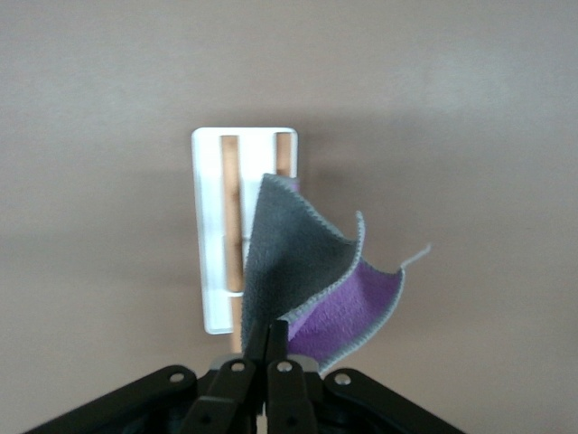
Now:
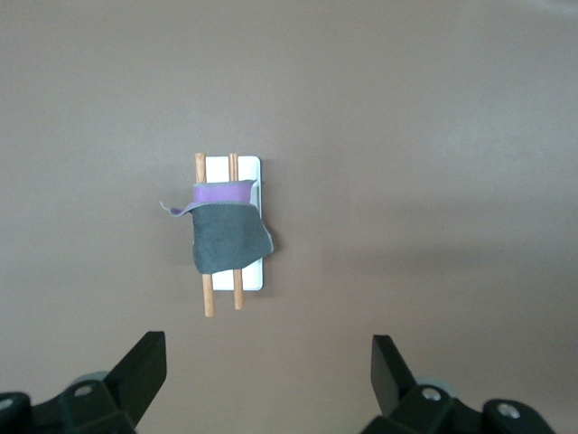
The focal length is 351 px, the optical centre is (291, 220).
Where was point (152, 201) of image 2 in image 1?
[103, 202]
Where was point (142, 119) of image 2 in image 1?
[70, 50]
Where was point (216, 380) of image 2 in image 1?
out of view
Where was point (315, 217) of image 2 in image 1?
[371, 221]
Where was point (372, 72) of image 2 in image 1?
out of view
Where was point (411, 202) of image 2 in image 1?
[497, 197]
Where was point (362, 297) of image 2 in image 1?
[421, 322]
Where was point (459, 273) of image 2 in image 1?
[536, 283]
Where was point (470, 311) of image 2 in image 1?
[540, 325]
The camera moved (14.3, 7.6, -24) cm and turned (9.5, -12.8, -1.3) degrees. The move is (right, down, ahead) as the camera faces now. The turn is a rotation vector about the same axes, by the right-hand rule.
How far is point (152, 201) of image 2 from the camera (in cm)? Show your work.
In image 1: (103, 202)
Lens distortion: small
Without the rotation = (103, 202) rotated by (-9.5, 12.8, 1.3) degrees = (194, 257)
Disparity in y = 257 - 201 = 56 px
Pixels from centre = 257 - 220 = 37 px
Depth = (focal length × move down - pixels from centre × move ahead) / disparity = (351 × 7.6 - 37 × (-24)) / 56 = (2667.6 - (-888)) / 56 = 3555.6 / 56 = 63.5 cm
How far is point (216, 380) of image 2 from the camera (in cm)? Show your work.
In image 1: out of view, so can't triangulate
Depth ≈ 67.3 cm
